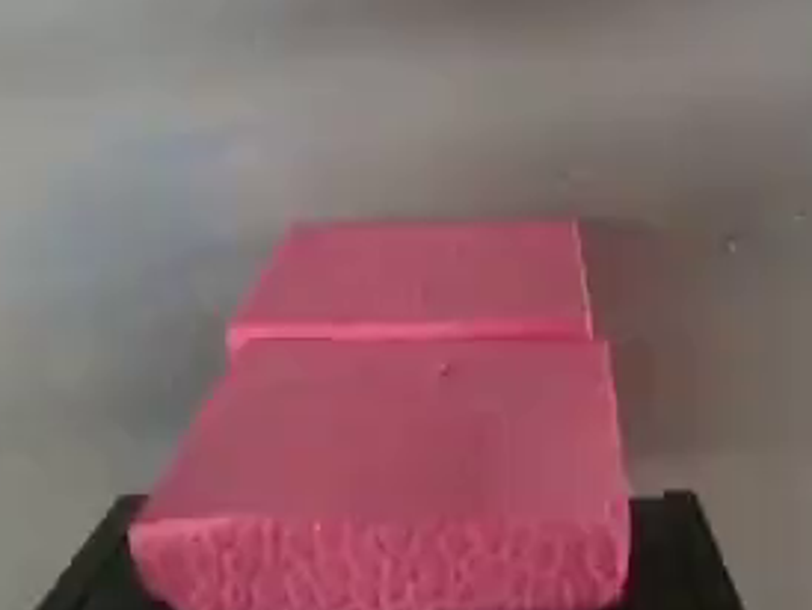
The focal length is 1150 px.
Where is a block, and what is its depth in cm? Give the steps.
Pixel: (345, 279)
Edge pixels: (257, 288), (586, 277)
Span in the image = sqrt((586 - 257)^2 + (288 - 277)^2) = 329 px
True span ≈ 6.1 cm
Distance = focal length * true span / span in the image = 1150 * 6.1 / 329 = 21.3 cm
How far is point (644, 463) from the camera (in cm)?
26.1
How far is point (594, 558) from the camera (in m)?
0.124
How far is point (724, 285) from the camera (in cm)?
25.1
